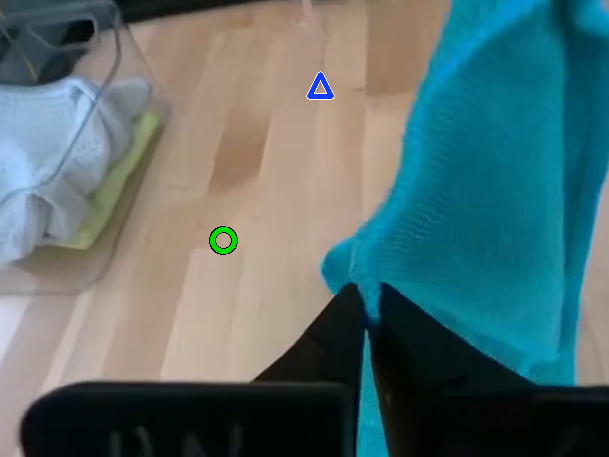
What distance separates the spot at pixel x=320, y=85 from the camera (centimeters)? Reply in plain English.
Relative to the camera, the spot at pixel x=320, y=85 sits at a depth of 42.1 centimetres.
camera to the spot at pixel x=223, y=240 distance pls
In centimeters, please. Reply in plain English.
Relative to the camera, the spot at pixel x=223, y=240 sits at a depth of 34.3 centimetres.
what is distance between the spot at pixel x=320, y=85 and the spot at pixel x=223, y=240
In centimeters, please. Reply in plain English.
From the spot at pixel x=320, y=85 to the spot at pixel x=223, y=240 it is 19.3 centimetres.
